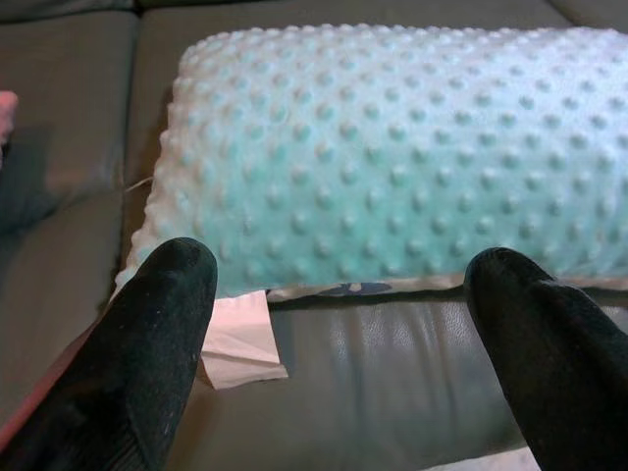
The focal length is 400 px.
Q: how far away is the white tag at pixel x=238, y=340 from the camera in this shot
A: 23.1 centimeters
B: 41.4 centimeters
C: 73.9 centimeters
A: A
Q: Along the viewing direction, how far away is the spot at pixel x=132, y=313?
A: 4.6 centimeters
B: 6.7 centimeters
A: B
Q: Can you tell how far the spot at pixel x=49, y=261 is from the camera?
A: 28.6 centimeters
B: 55.0 centimeters
C: 14.9 centimeters
D: 105.8 centimeters
A: A
Q: Do you think the spot at pixel x=497, y=149 or the spot at pixel x=280, y=430 is closer to the camera?
A: the spot at pixel x=280, y=430
B: the spot at pixel x=497, y=149
A: B
